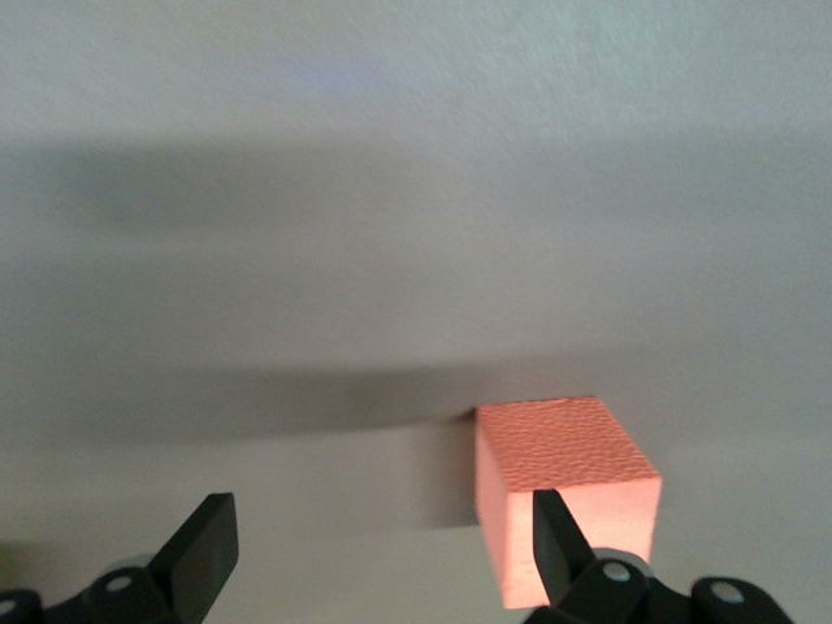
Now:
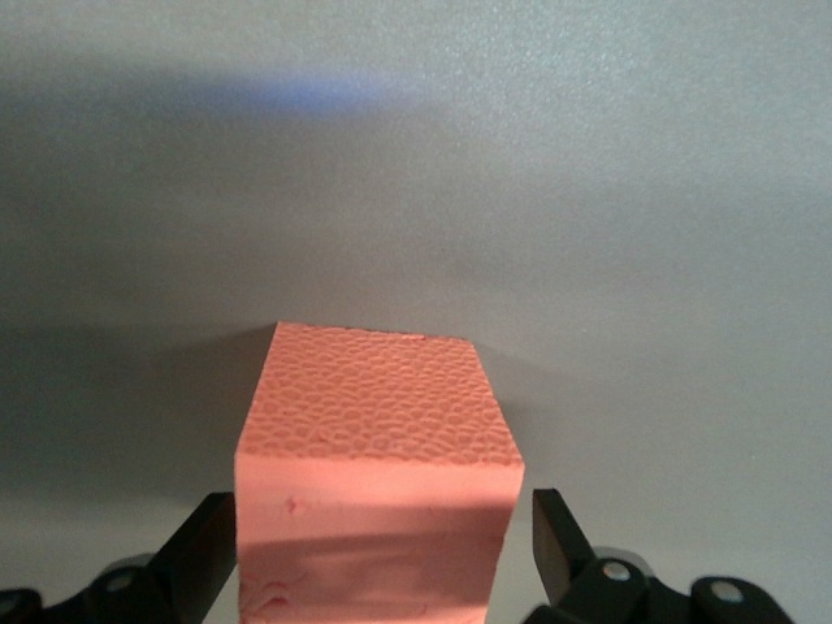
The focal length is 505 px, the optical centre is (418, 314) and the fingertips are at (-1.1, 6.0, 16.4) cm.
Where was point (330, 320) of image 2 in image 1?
[505, 399]
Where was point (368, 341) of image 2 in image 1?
[536, 409]
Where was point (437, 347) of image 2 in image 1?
[579, 406]
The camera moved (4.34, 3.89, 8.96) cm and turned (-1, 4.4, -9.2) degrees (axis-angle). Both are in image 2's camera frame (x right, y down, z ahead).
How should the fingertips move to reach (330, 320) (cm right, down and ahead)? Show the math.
Match in image 1: (505, 399)
Lens distortion: small
Corrected for the turn = (505, 399) rotated by (1, -4.4, 9.2) degrees = (452, 399)
Disparity in x = 452 - 330 = 122 px
Pixels from centre = 452 - 418 = 34 px
Depth = (focal length * move right - pixels from centre * move ahead) / disparity = (505 * 4.34 - 34 * 8.96) / 122 = (2191.7 - 304.64) / 122 = 1887.06 / 122 = 15.5 cm
Right of the camera = (x - centre x) * depth / focal length = (330 - 418) * 15.5 / 505 = -2.7 cm
Down from the camera = (y - centre y) * depth / focal length = (320 - 314) * 15.5 / 505 = 0.2 cm
From the fingertips = (right, down, depth) - fingertips = (-2.7, 0.2, 15.5) - (-1.1, 6.0, 16.4) = (-1.6, -5.8, -0.9) cm
Is that point where the fingertips would close? no
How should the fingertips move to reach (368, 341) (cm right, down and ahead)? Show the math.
Match in image 1: (536, 409)
Lens distortion: small
Corrected for the turn = (536, 409) rotated by (1, -4.4, 9.2) degrees = (480, 413)
Disparity in x = 480 - 368 = 112 px
Pixels from centre = 480 - 418 = 62 px
Depth = (focal length * move right - pixels from centre * move ahead) / disparity = (505 * 4.34 - 62 * 8.96) / 112 = (2191.7 - 555.52) / 112 = 1636.18 / 112 = 14.6 cm
Right of the camera = (x - centre x) * depth / focal length = (368 - 418) * 14.6 / 505 = -1.4 cm
Down from the camera = (y - centre y) * depth / focal length = (341 - 314) * 14.6 / 505 = 0.8 cm
From the fingertips = (right, down, depth) - fingertips = (-1.4, 0.8, 14.6) - (-1.1, 6.0, 16.4) = (-0.3, -5.2, -1.8) cm
Is that point where the fingertips would close? no
